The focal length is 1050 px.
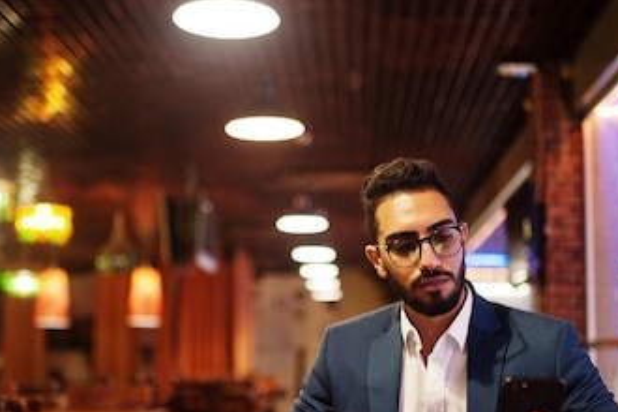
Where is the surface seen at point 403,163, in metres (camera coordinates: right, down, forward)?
(0.19, -0.08, 2.07)

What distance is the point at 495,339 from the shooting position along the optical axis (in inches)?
82.0

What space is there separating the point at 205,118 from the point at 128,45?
6.55 feet

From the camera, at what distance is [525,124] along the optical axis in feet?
28.3

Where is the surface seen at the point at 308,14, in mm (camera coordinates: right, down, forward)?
(-6, -1106, 6128)

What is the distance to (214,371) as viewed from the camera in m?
17.3

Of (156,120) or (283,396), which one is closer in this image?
(156,120)

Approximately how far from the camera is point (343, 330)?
2244mm

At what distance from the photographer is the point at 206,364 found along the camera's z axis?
56.8ft

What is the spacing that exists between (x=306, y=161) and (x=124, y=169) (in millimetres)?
1866

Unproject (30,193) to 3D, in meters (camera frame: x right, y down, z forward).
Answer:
(-3.18, -0.14, 11.99)

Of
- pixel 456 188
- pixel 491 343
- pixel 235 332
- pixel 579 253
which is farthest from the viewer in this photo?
pixel 235 332

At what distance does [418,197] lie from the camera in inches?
80.1

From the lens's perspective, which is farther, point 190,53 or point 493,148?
point 493,148

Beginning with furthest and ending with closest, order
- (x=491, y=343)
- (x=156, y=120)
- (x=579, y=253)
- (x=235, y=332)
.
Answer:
(x=235, y=332) → (x=156, y=120) → (x=579, y=253) → (x=491, y=343)

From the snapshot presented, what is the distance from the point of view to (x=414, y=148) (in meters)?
10.0

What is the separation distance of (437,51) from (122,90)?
2.41m

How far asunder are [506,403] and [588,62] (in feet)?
16.9

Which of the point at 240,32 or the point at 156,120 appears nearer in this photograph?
the point at 240,32

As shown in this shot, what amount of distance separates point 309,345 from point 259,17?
19333mm

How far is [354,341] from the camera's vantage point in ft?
7.19

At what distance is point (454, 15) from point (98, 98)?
3106 mm

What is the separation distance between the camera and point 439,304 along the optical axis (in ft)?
6.57
